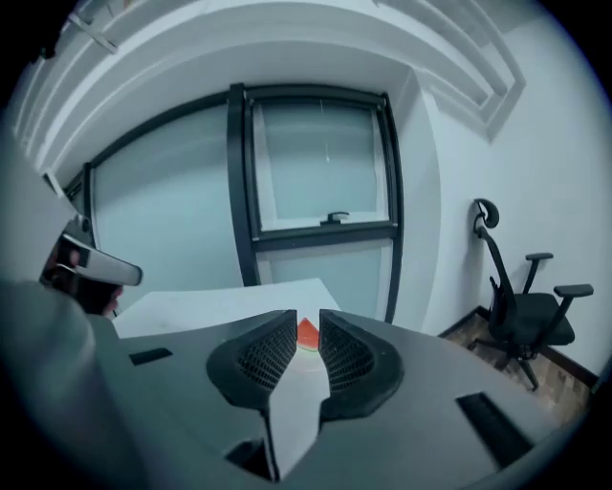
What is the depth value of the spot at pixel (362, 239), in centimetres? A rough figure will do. The camera sees the spot at pixel (362, 239) at a depth of 77 cm.
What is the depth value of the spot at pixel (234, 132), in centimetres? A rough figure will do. The camera sees the spot at pixel (234, 132) at a depth of 56 cm.
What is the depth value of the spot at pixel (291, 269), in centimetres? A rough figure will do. The camera sees the spot at pixel (291, 269) at a depth of 82 cm.
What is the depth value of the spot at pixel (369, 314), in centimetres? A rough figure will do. The camera sees the spot at pixel (369, 314) at a depth of 96 cm.
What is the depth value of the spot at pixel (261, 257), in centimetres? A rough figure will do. The camera sees the spot at pixel (261, 257) at a depth of 77 cm.
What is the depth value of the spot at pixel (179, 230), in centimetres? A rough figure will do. The camera sees the spot at pixel (179, 230) at a depth of 69 cm.
